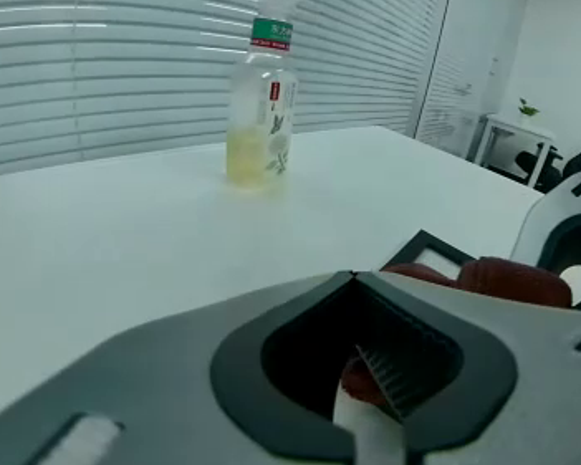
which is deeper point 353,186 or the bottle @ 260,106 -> point 353,186
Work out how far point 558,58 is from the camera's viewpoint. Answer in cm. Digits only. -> 122
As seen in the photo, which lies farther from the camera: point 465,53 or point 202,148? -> point 465,53
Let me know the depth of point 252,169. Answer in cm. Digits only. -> 27
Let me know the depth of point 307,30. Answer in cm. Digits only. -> 36
